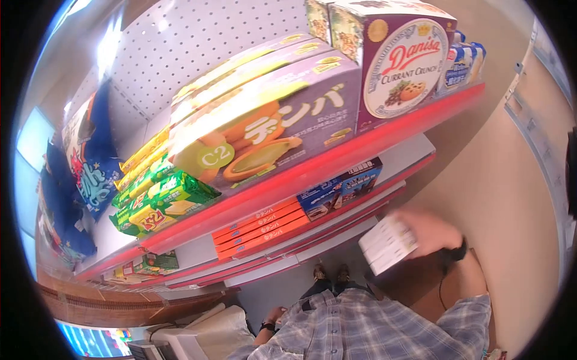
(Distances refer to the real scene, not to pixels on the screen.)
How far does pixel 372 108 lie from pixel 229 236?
1.216ft

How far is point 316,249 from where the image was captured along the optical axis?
1.261 meters

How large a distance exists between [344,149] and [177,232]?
8.84 inches

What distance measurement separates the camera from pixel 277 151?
0.153 m

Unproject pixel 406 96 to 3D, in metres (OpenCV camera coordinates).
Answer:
(0.112, -0.081, 0.157)

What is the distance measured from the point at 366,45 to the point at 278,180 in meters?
0.147

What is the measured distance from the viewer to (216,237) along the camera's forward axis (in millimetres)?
378

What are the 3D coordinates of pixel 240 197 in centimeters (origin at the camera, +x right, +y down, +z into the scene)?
(-6.2, 2.4, 18.7)

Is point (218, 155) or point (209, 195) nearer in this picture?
point (218, 155)

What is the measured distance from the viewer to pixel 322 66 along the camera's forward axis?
0.108 metres

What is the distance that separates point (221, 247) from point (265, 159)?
11.98 inches

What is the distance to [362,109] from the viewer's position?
0.149 meters

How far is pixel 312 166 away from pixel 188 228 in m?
0.168

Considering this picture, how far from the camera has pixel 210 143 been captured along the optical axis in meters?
0.108

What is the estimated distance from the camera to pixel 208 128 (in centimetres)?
10.2

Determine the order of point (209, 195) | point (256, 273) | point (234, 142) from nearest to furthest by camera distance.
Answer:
point (234, 142)
point (209, 195)
point (256, 273)

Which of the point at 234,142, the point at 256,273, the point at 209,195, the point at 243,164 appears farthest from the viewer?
the point at 256,273

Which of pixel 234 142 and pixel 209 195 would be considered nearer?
pixel 234 142

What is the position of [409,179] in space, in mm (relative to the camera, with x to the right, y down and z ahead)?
(467, 20, 682)

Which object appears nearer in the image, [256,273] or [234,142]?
[234,142]

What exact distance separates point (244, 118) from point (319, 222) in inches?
16.36

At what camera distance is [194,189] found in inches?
5.83

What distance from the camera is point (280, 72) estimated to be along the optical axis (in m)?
0.111
